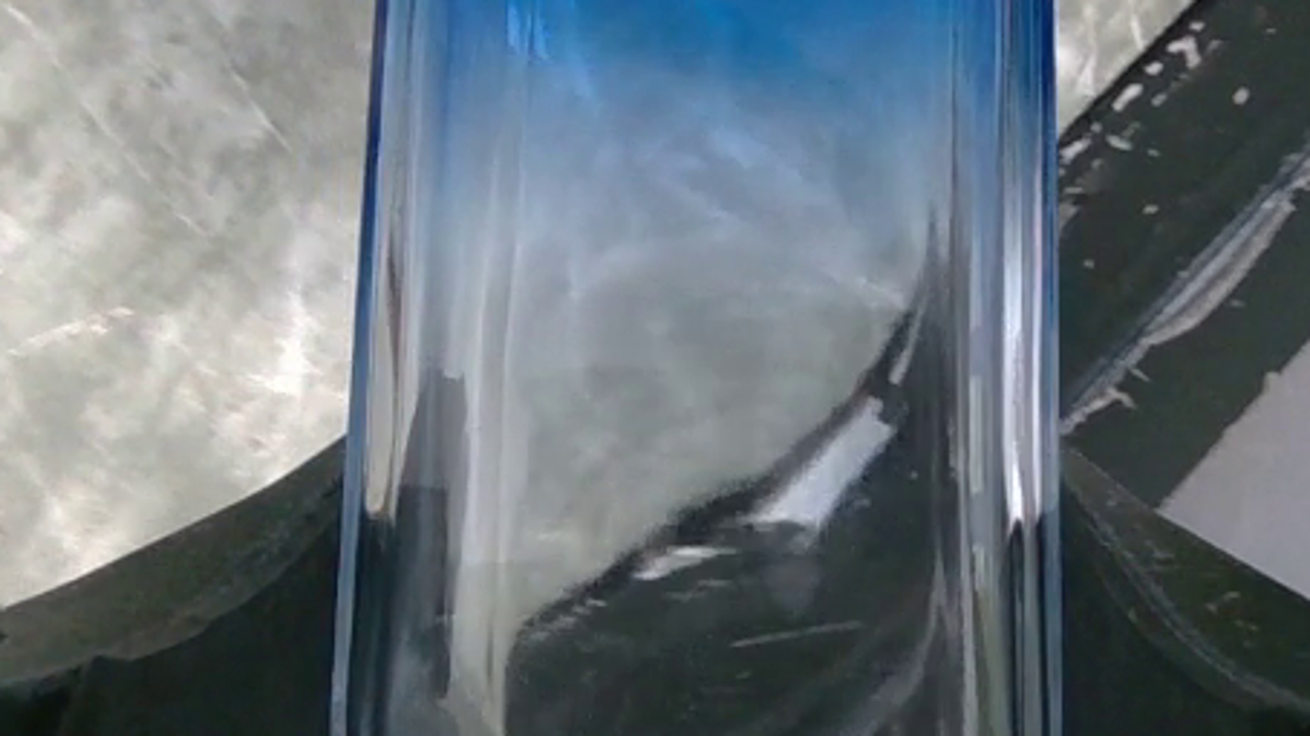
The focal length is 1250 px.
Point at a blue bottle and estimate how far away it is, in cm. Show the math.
Position in the image: (693, 702)
Edge pixels: (367, 268), (1045, 268)
Size in pixels = 1045 − 367 = 678 px
Actual size ≈ 5.6 cm
Distance = focal length × actual size / size in pixels = 1250 × 5.6 / 678 = 10.3 cm
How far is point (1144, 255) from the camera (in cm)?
34.7
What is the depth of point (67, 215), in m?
0.226
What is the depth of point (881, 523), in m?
0.101
